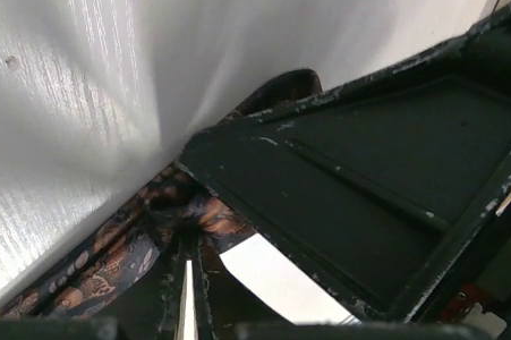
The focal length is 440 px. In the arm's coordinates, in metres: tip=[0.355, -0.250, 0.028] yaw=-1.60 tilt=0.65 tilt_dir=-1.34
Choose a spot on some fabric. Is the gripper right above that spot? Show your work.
Fabric: pixel (93, 277)
Going straight down, the gripper lands at: (161, 209)
Error right in the picture: about -0.032 m
Error up in the picture: about -0.004 m
Picture right, in the arm's axes = (cos(yaw), sin(yaw)) = (cos(-1.60), sin(-1.60)) = (-0.029, -1.000)
Picture up, in the arm's axes = (-sin(yaw), cos(yaw)) = (1.000, -0.029)
Move = error right * picture right + error up * picture up = -0.032 * (-0.029, -1.000) + (-0.004) * (1.000, -0.029) = (-0.003, 0.032) m
New position = tip + move = (0.355, -0.250) + (-0.003, 0.032) = (0.352, -0.218) m
Distance to move = sqrt((-0.003)^2 + 0.032^2) = 0.032 m
Lined up (within 0.02 m)? 0.032 >= 0.02, so no
